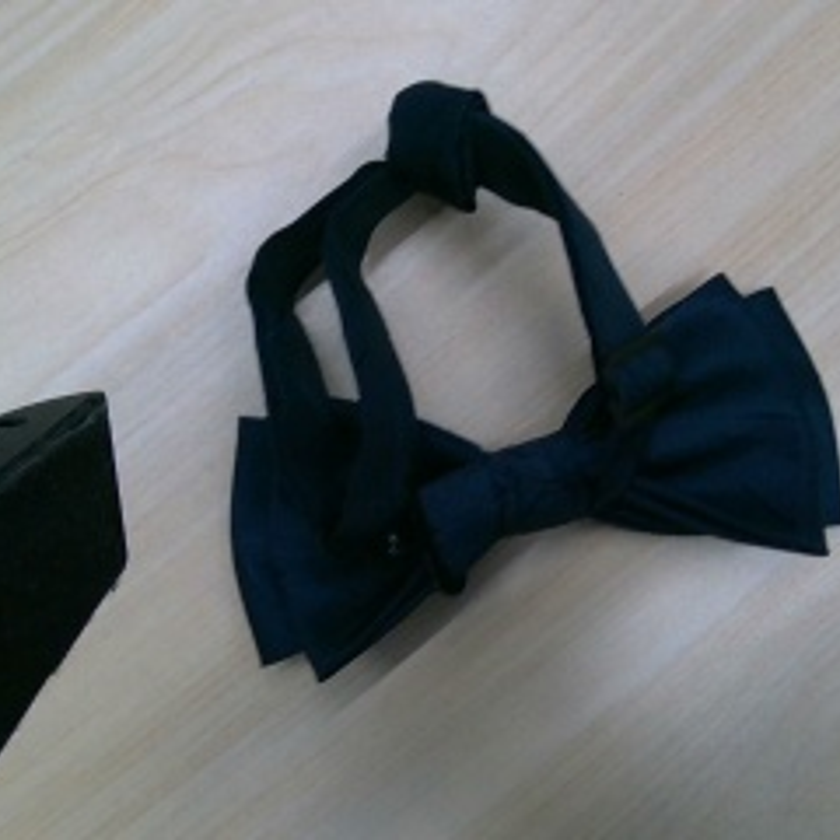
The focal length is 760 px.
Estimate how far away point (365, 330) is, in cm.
14.1
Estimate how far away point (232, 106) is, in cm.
16.3
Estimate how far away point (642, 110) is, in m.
0.159
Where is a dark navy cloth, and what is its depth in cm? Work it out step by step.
Pixel: (691, 449)
Edge pixels: (430, 85), (542, 526)
Span in the image = √((542 - 430)² + (526 - 85)²) = 455 px
Real span ≈ 8.4 cm
Depth = focal length · real span / span in the image = 760 · 8.4 / 455 = 14.0 cm
